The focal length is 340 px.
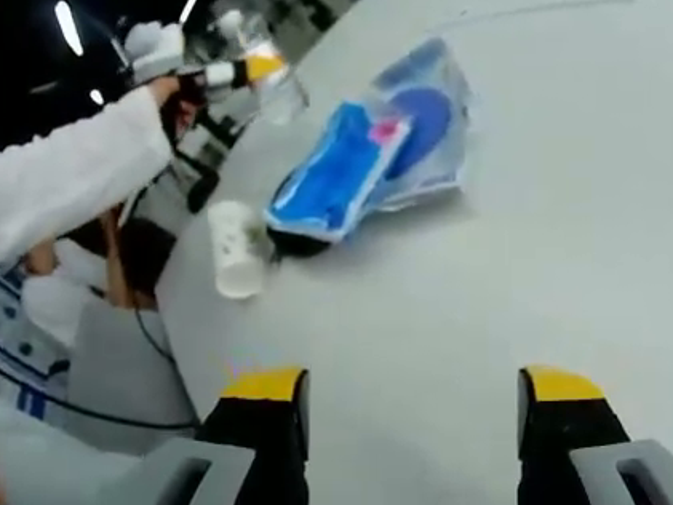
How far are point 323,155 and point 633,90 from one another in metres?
0.243

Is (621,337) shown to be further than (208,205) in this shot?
No

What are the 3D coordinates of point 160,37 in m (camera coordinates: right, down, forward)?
(-0.219, -0.235, 0.296)

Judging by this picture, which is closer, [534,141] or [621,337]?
[621,337]

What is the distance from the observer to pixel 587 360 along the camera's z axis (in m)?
0.117

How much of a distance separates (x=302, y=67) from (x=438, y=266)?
66.7cm

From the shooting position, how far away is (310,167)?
0.261 m

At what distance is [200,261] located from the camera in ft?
1.684

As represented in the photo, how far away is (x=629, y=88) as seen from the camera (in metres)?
0.144

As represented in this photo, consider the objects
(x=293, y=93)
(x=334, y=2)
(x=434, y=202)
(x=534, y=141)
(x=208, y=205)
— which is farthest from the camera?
(x=334, y=2)

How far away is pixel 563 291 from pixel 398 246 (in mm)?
119

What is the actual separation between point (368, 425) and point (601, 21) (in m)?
0.378

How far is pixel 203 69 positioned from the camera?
0.325m

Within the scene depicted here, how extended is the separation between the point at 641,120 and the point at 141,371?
0.589 m

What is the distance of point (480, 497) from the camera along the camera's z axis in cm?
12.1

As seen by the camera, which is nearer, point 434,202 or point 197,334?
point 434,202

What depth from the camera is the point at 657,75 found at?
0.419 ft

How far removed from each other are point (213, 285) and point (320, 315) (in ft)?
0.756

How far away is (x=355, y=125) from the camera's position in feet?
0.914

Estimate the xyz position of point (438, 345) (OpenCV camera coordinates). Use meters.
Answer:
(0.055, 0.053, 0.178)

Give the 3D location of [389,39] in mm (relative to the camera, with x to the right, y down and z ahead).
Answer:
(70, -331, 447)

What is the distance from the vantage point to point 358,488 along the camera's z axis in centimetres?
16.8

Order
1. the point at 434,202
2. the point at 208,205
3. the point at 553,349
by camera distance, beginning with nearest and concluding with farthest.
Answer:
the point at 553,349
the point at 434,202
the point at 208,205
